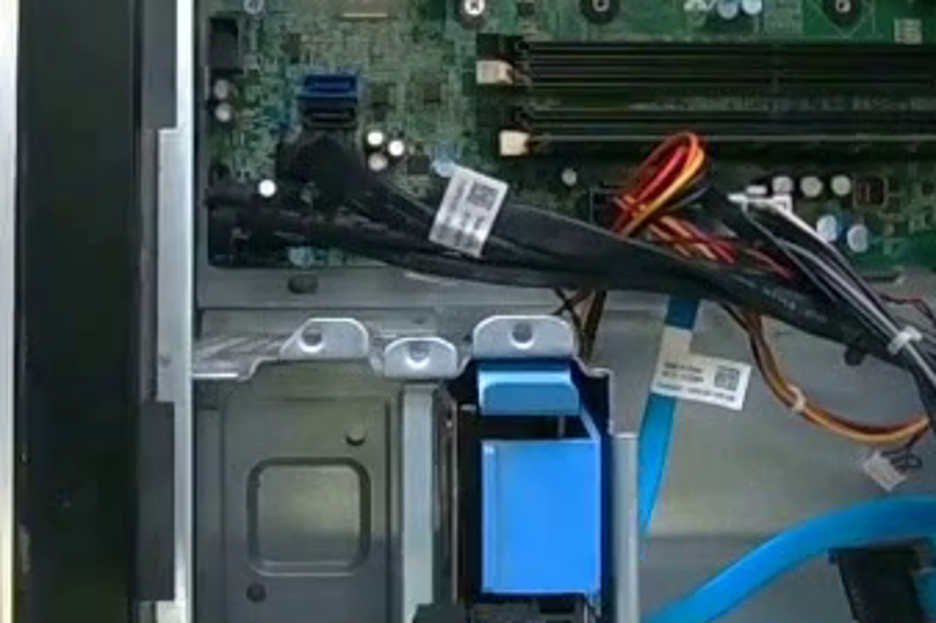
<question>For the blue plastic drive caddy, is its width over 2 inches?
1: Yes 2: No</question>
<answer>2</answer>
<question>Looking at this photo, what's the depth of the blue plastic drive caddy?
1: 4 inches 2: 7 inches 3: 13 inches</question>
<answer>2</answer>
